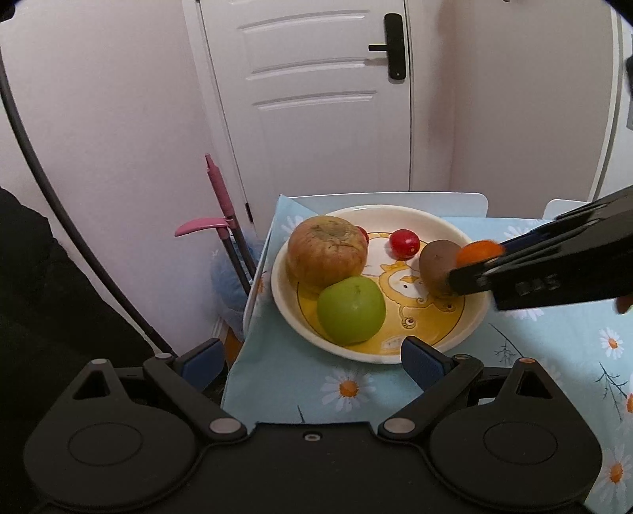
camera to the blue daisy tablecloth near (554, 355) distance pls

Roughly 7.7 in.

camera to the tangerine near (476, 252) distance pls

Roughly 6.6 in.

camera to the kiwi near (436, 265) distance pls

Roughly 9.7 in.

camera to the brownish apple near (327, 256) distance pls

Roughly 9.3 in.

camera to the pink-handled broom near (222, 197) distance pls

Roughly 18.4 in.

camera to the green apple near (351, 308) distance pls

Roughly 8.2 in.

